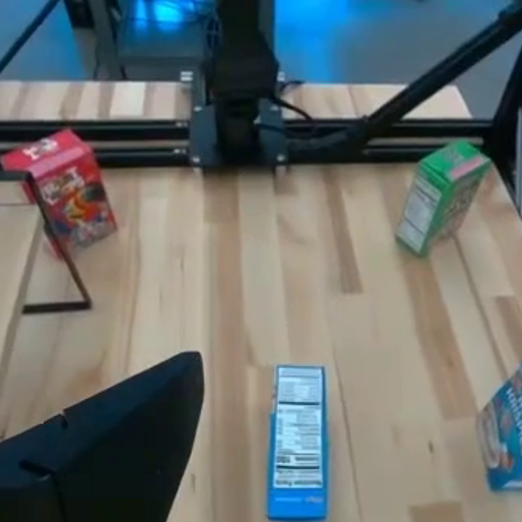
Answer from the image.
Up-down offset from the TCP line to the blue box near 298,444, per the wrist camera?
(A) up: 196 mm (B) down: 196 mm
B
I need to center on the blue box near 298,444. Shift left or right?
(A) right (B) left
B
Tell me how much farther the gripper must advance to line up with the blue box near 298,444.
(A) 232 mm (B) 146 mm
A
